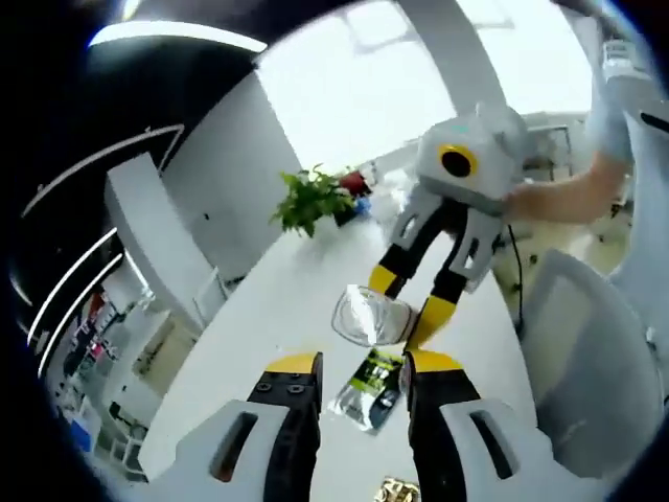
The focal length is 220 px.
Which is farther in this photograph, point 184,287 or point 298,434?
point 184,287

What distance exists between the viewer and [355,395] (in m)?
0.363

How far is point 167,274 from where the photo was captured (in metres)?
1.752

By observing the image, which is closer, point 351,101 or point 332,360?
point 332,360

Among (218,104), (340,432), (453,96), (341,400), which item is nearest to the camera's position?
(340,432)

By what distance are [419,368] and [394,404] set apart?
31.6cm

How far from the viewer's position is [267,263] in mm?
1220

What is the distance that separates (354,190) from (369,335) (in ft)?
4.264

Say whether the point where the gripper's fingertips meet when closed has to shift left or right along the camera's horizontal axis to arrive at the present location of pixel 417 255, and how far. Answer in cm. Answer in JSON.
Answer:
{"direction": "right", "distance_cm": 5.4}

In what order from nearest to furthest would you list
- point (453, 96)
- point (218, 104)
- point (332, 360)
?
point (332, 360) → point (453, 96) → point (218, 104)

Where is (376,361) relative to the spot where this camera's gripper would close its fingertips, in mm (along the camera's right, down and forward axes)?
(44, 161, 290)

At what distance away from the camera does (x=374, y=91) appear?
69.16 inches

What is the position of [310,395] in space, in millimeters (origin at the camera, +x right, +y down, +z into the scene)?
(-17, 50, 68)

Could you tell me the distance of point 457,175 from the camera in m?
0.145

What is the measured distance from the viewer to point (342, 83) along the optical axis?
1727mm

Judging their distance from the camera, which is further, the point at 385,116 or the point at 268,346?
the point at 385,116

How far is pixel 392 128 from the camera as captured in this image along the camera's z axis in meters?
1.958

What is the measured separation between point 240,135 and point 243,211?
97.1cm

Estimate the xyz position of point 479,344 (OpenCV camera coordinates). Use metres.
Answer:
(0.227, 0.162, 0.341)

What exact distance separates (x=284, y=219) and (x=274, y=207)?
1.692 m

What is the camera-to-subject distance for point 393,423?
11.42 inches

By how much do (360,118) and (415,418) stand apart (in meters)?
2.372

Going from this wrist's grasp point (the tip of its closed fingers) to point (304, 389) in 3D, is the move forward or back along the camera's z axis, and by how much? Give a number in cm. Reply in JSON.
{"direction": "back", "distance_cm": 5.3}

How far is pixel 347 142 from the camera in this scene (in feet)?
6.841

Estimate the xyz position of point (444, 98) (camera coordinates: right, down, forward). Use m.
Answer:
(0.894, -1.602, 1.692)

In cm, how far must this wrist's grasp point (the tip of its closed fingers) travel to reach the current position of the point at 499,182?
14.9

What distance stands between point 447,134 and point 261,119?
2.581 meters
